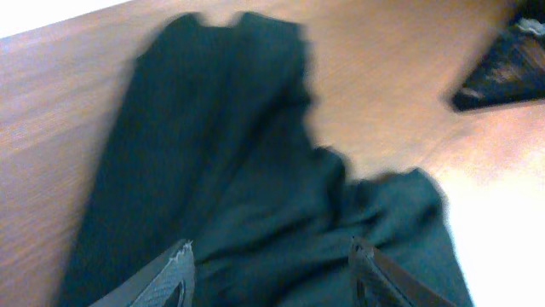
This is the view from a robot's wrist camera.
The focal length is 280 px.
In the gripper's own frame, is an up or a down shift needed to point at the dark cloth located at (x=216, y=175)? Down.
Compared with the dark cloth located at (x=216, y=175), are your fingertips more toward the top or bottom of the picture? Bottom.
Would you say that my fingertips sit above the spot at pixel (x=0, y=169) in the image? No.
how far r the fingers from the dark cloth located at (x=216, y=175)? 0.177 meters.
